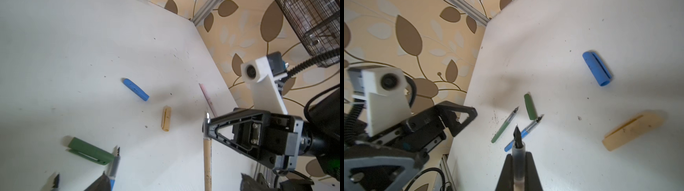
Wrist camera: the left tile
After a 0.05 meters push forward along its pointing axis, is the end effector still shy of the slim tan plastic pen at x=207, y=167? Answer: yep
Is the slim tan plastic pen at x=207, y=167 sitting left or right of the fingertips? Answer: right
